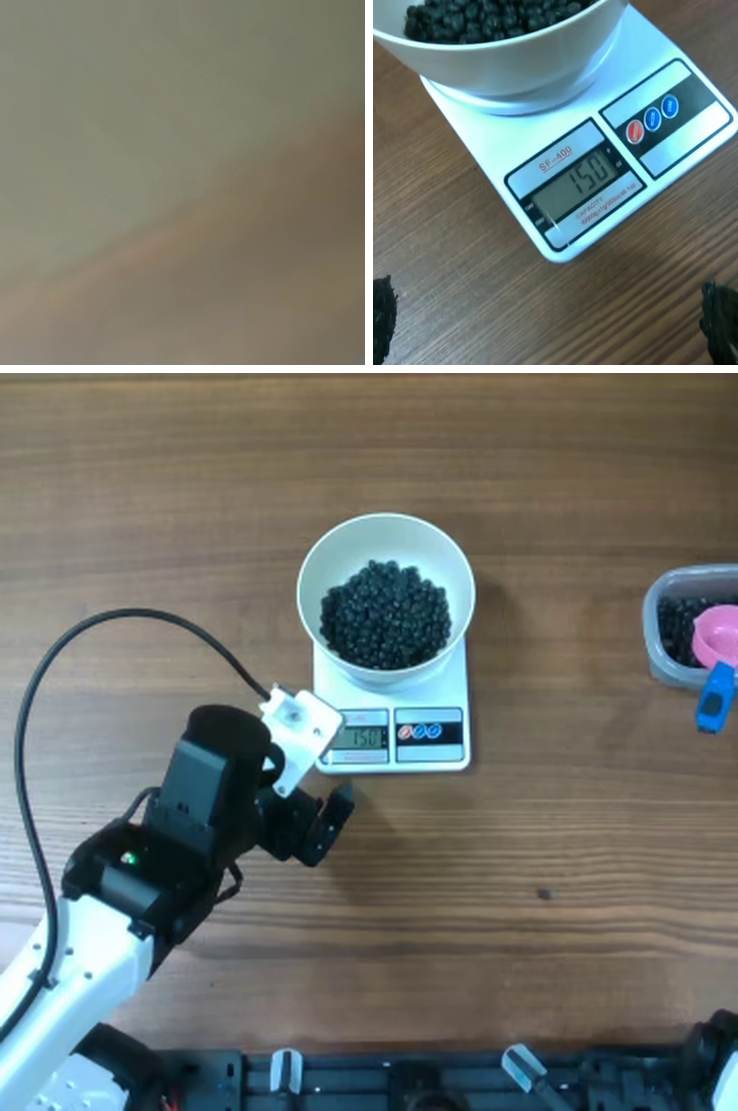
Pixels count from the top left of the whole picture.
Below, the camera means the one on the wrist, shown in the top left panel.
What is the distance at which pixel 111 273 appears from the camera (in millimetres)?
736

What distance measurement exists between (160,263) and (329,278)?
0.537 feet

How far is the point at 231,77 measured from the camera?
0.66m

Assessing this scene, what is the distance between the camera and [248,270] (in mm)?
660

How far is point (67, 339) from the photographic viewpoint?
713mm

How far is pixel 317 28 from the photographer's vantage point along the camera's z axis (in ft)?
2.12

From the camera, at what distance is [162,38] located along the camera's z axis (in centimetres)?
62.5

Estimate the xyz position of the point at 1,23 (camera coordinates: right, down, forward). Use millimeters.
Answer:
(-124, -113, 595)

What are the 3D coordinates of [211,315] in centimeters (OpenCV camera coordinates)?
(2.7, 10.6, 65.2)

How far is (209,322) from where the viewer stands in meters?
0.65

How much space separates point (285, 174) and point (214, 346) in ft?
0.55

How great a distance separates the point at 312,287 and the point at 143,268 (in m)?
0.17

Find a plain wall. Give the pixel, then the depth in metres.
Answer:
(59, 5), 0.594 metres

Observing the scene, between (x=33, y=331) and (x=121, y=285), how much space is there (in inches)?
3.43

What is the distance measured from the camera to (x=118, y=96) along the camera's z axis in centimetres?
65.4
